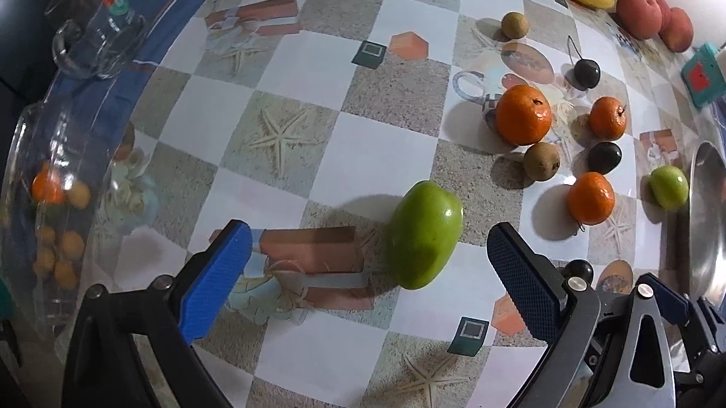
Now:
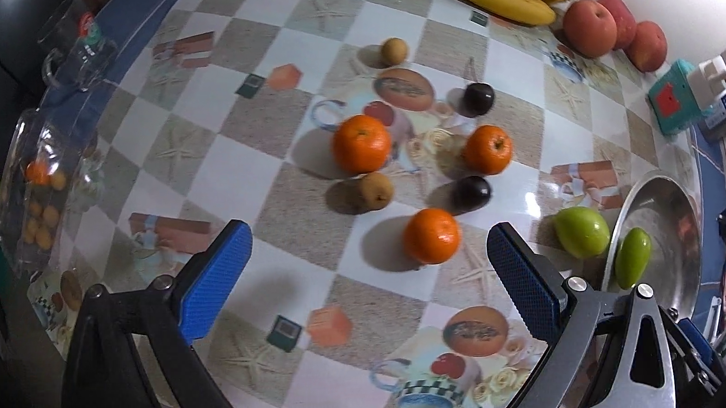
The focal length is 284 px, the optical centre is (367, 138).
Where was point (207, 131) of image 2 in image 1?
[324, 109]
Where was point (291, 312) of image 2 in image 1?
[476, 309]
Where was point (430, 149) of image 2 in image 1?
[564, 120]
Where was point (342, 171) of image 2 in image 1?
[506, 143]
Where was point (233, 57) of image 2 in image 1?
[333, 23]
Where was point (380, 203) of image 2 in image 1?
[552, 172]
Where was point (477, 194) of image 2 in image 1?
[614, 157]
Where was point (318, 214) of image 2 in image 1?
[489, 194]
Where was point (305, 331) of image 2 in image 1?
[491, 326]
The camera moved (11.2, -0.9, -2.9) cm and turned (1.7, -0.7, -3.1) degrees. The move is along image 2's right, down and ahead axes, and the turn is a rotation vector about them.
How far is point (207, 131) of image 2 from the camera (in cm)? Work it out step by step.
Same point in image 1: (324, 109)
Lens distortion: too large to triangulate
Depth by eye ≈ 21.8 cm
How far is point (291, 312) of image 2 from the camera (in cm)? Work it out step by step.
Same point in image 1: (476, 309)
Lens distortion: too large to triangulate
Depth by eye ≈ 16.3 cm
